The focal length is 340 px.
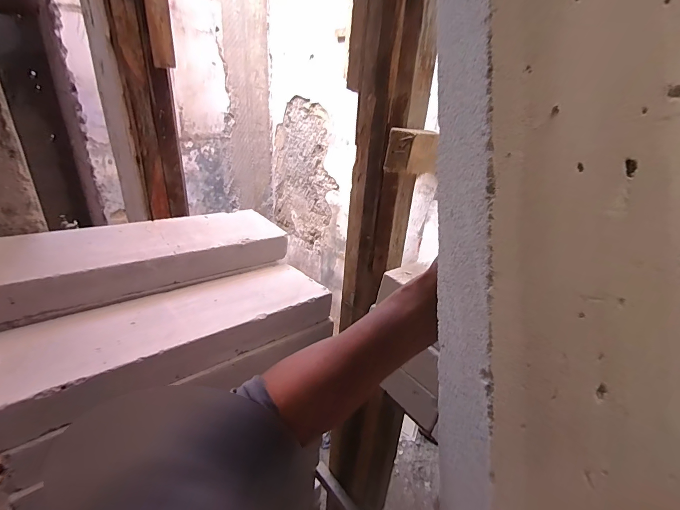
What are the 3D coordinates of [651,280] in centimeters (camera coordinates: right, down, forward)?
(23.2, 2.0, 25.8)

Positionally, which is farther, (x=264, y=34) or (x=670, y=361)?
(x=264, y=34)

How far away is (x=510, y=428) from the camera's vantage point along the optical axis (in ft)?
0.778

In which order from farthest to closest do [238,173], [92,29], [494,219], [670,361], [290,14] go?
[238,173], [290,14], [92,29], [670,361], [494,219]

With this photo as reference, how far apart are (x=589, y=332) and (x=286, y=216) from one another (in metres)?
2.471

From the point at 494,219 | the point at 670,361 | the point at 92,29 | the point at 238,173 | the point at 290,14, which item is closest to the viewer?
the point at 494,219

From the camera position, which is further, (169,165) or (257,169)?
(257,169)

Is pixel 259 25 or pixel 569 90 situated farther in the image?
pixel 259 25

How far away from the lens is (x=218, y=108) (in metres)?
2.154

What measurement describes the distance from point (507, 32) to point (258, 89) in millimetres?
2379

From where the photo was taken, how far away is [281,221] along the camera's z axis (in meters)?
2.668

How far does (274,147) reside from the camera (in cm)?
249.1

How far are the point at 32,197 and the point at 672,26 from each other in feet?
3.310

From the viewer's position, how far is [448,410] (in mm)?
289

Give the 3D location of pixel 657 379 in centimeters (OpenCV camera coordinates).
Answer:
(24.1, 9.5, 26.1)

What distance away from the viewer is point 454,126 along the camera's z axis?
0.906 feet

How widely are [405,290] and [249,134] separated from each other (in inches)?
91.10

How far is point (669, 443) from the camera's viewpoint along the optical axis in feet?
0.869

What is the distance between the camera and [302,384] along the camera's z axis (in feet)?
1.064

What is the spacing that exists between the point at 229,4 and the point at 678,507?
2.527m

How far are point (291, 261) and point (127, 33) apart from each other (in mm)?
1925

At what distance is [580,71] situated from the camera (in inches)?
9.67

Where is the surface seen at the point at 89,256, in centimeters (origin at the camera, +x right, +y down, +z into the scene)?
(-47.9, 0.4, 62.5)
